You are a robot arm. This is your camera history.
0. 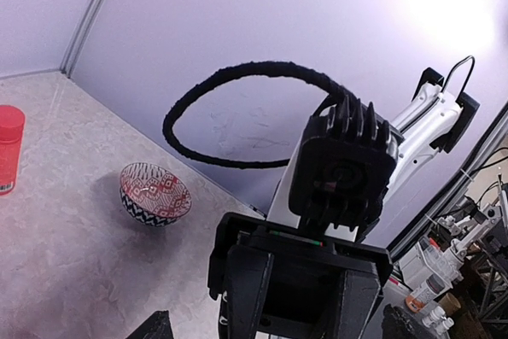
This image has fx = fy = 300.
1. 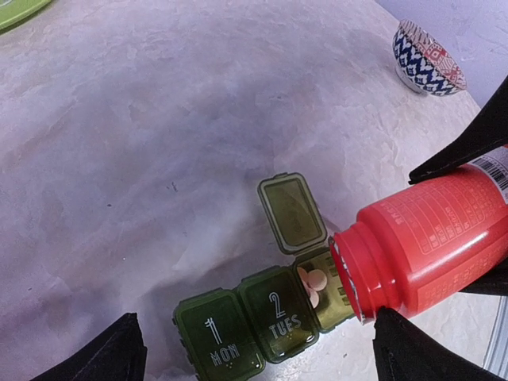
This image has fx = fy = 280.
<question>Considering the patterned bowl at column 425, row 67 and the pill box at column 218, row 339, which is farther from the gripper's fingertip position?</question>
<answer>patterned bowl</answer>
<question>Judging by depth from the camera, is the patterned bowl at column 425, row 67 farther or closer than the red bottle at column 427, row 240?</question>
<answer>farther</answer>
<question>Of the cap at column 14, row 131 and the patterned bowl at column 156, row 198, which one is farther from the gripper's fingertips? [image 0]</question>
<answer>patterned bowl</answer>
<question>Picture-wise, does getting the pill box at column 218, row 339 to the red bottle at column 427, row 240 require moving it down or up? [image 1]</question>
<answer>up</answer>
